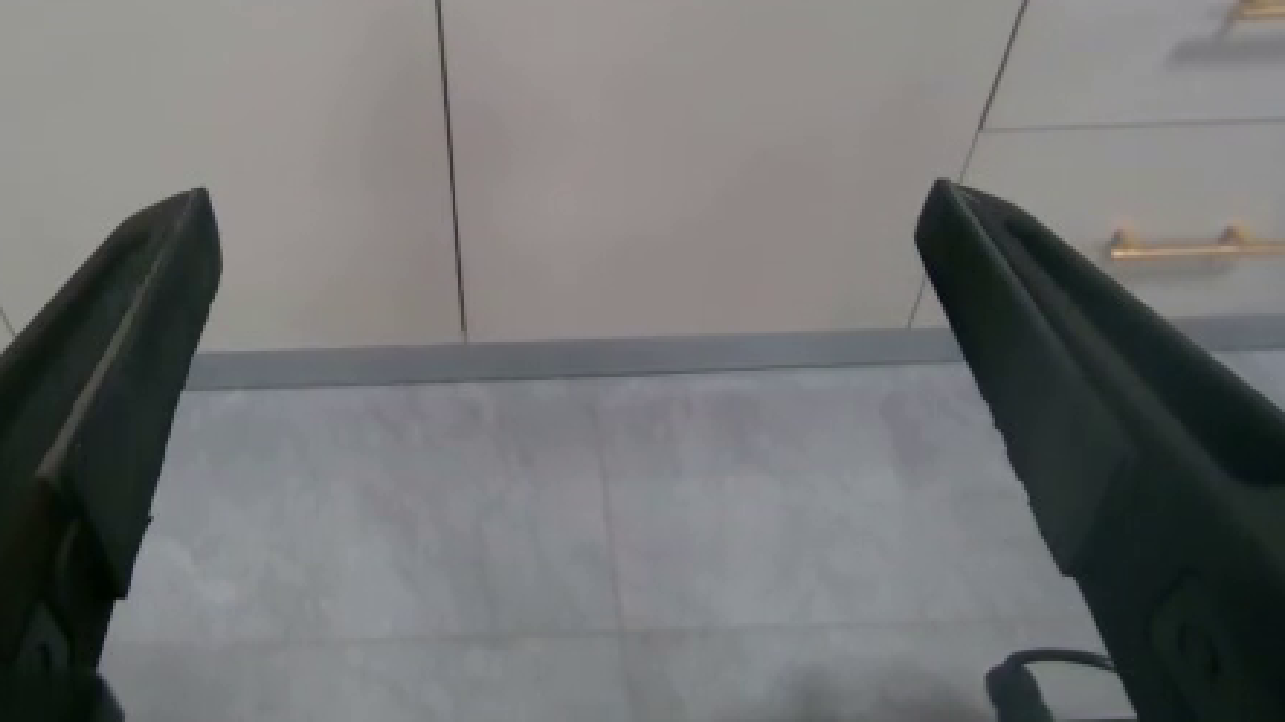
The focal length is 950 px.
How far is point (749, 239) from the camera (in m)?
0.79
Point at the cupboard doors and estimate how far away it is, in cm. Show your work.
Location: (744, 18)
Endpoints: (448, 33), (1007, 33)
Size in pixels = 1007 - 448 = 559 px
True size ≈ 39.1 cm
Depth = focal length · true size / size in pixels = 950 · 39.1 / 559 = 66.4 cm
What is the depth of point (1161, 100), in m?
0.71
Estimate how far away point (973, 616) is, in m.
0.82
